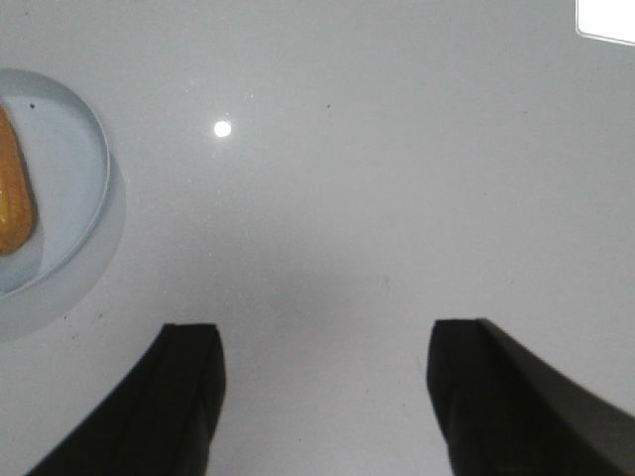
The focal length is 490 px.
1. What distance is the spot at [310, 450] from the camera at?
About 0.312m from the camera.
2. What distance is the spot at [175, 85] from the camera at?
About 0.400m from the camera.
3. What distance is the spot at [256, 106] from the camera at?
About 0.397m from the camera.
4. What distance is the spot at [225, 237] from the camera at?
About 0.358m from the camera.
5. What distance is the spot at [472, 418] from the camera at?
About 0.086m from the camera.
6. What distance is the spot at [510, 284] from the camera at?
About 0.354m from the camera.
